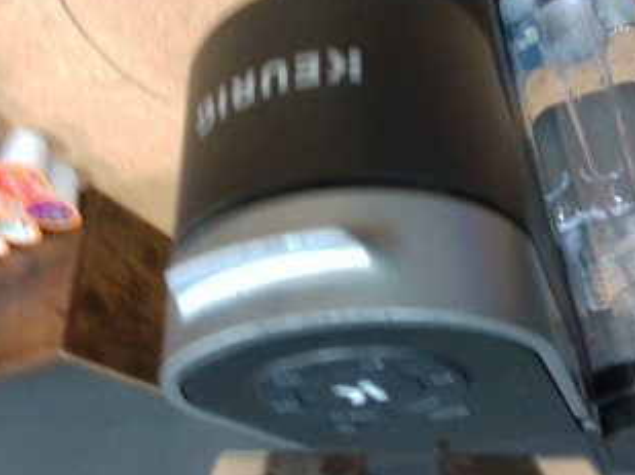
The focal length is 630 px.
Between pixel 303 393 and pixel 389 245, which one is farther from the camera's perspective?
pixel 303 393

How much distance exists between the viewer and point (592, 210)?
12.55 inches

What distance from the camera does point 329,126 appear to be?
17.3 cm

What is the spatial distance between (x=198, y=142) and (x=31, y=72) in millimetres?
375

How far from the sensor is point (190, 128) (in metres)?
0.208

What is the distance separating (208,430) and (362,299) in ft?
1.721

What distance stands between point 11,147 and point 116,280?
0.160 metres

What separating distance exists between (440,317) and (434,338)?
1.2cm

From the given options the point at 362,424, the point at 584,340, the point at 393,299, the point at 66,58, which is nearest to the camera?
the point at 393,299

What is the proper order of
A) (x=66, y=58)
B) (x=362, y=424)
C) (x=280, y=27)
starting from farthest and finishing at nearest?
(x=66, y=58)
(x=362, y=424)
(x=280, y=27)

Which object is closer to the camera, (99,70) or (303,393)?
(303,393)

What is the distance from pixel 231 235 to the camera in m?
0.166

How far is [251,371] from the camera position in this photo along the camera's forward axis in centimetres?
17.8

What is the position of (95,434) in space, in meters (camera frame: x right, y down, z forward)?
(-0.250, 0.223, 0.721)

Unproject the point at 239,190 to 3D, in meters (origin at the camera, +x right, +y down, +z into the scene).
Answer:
(-0.022, -0.013, 0.174)

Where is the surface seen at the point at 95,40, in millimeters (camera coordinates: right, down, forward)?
(-167, -148, 478)

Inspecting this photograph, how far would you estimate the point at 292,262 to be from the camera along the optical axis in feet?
0.490

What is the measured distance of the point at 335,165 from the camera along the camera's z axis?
6.54 inches

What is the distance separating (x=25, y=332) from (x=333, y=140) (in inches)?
20.25

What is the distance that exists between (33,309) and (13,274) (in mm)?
62

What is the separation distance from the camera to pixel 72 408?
680 mm

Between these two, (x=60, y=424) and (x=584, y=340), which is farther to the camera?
(x=60, y=424)

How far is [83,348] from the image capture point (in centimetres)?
57.8
